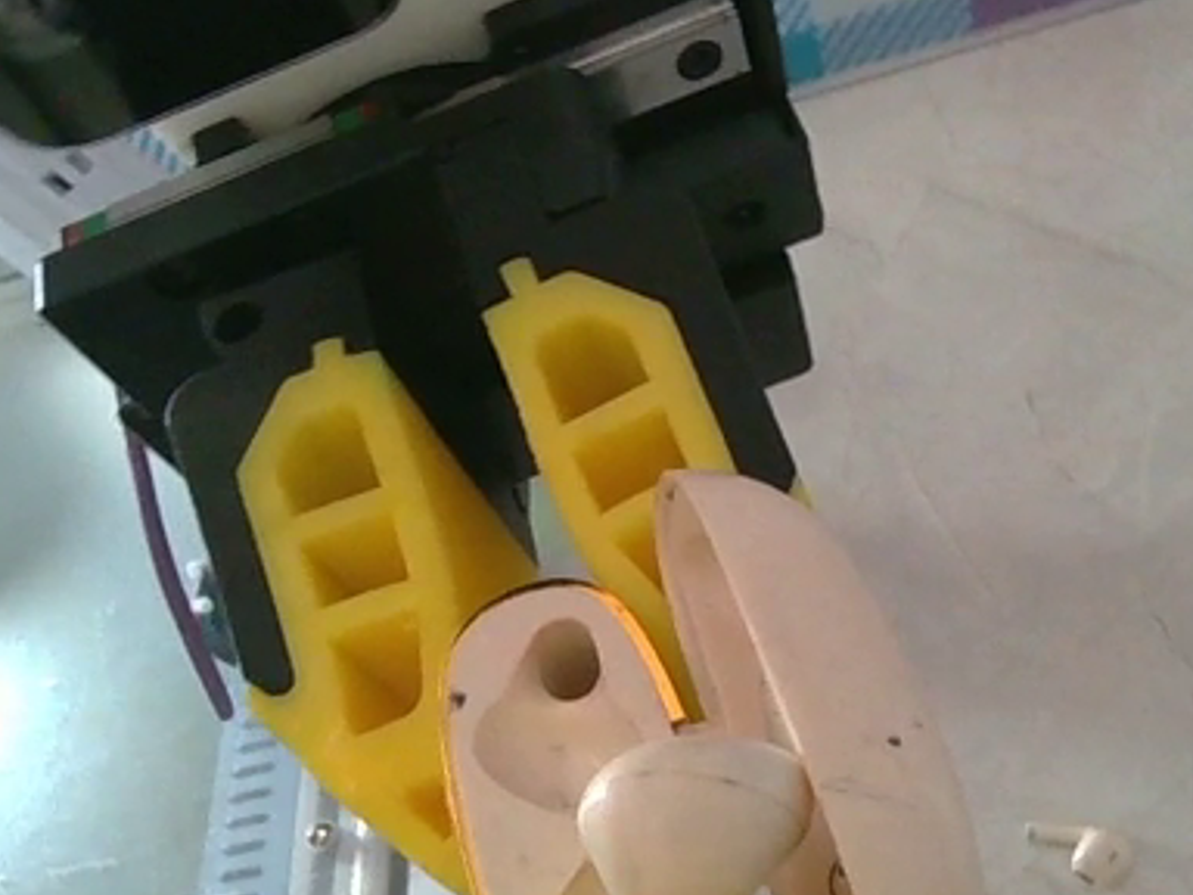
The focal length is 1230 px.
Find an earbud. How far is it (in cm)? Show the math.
Location: (1104, 856)
Edge pixels: (1057, 824), (1124, 874)
Apparent size = sqrt((1124 - 1057)**2 + (874 - 824)**2) = 84 px
Actual size ~ 2.4 cm
Depth = focal length * actual size / apparent size = 1230 * 2.4 / 84 = 35.1 cm
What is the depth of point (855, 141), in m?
0.602
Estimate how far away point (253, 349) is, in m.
0.138
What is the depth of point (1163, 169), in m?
0.533
